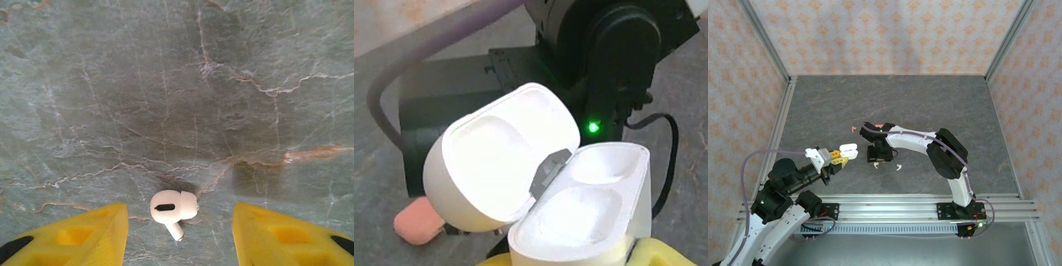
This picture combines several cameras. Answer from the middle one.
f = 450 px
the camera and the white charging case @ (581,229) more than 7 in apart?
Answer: No.
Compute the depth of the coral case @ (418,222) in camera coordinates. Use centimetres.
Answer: Its depth is about 45.0 cm.
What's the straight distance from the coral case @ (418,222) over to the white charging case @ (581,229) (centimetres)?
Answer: Somewhere around 39.2 cm.
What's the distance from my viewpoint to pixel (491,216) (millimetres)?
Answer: 78 mm.
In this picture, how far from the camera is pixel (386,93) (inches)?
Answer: Pixel (386,93) sits about 26.2 in away.
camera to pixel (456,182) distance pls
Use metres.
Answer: Estimated at 0.076 m.
